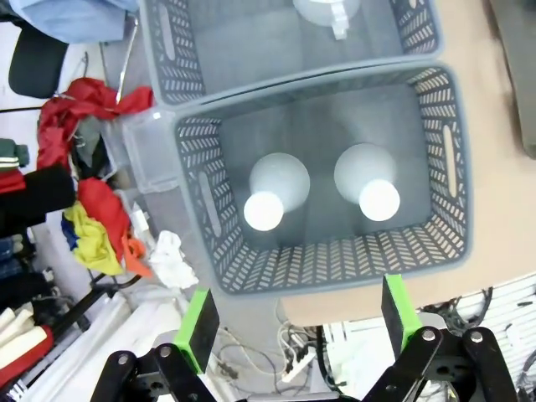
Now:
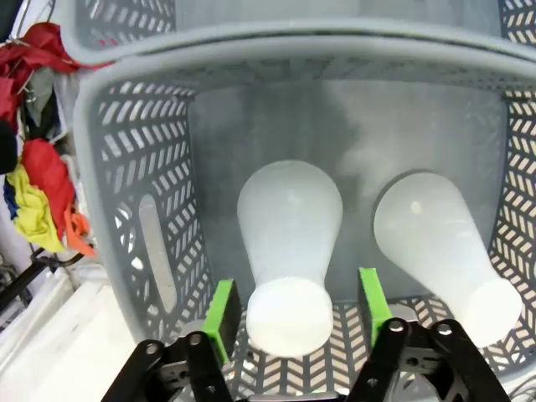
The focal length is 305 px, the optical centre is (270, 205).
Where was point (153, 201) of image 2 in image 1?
[205, 175]
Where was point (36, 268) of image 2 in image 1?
[95, 293]
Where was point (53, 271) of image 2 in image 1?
[111, 297]
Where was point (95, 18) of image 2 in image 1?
[167, 89]
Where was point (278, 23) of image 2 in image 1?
[245, 86]
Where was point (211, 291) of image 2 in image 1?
[244, 240]
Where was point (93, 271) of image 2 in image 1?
[150, 292]
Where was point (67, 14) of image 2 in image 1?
[156, 89]
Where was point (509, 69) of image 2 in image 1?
[352, 75]
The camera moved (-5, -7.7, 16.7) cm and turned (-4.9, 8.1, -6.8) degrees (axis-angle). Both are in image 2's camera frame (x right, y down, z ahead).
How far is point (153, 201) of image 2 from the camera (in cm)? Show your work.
Same point in image 1: (205, 175)
Lens distortion: too large to triangulate
Estimated depth ≈ 18.2 cm
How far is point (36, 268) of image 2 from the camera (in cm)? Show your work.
Same point in image 1: (95, 293)
Lens distortion: too large to triangulate
Estimated depth ≈ 123.2 cm
